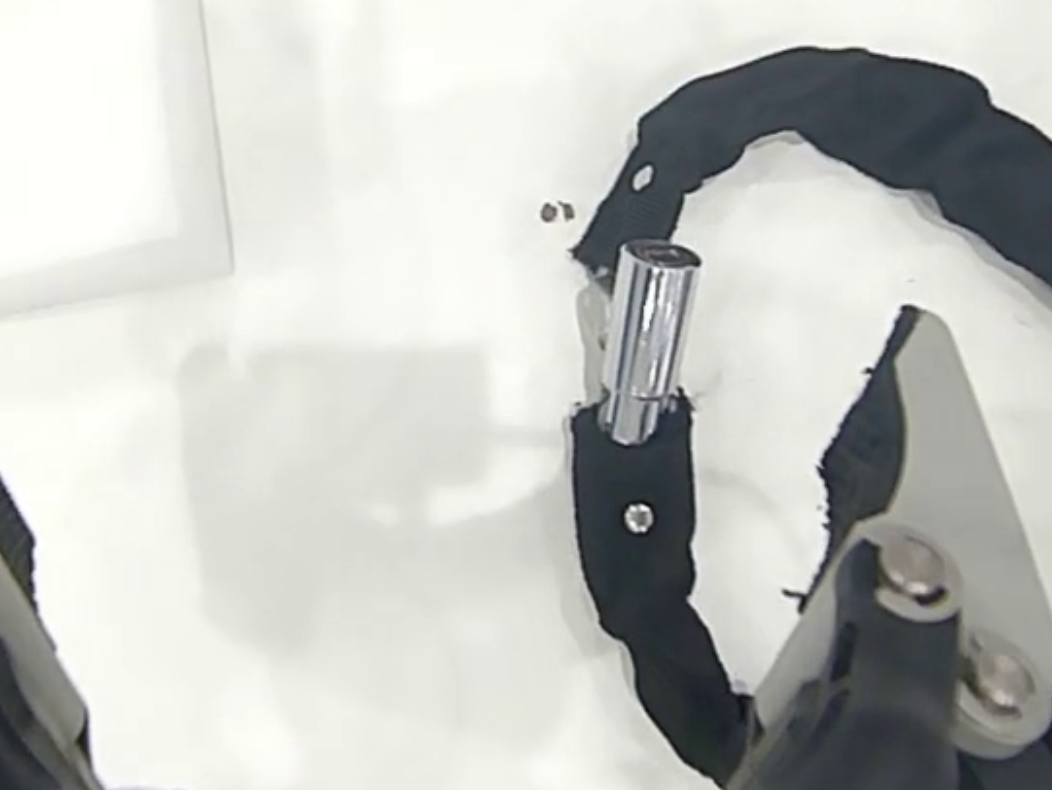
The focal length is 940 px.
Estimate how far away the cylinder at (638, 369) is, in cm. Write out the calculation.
Physical size ≈ 5.0 cm
Edges: (625, 444), (661, 241)
Apparent size = √((661 − 625)² + (444 − 241)²) = 206 px
Depth = focal length × physical size / apparent size = 940 × 5.0 / 206 = 22.8 cm
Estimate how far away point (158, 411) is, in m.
0.265
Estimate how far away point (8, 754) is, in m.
0.068
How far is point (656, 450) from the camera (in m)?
0.228
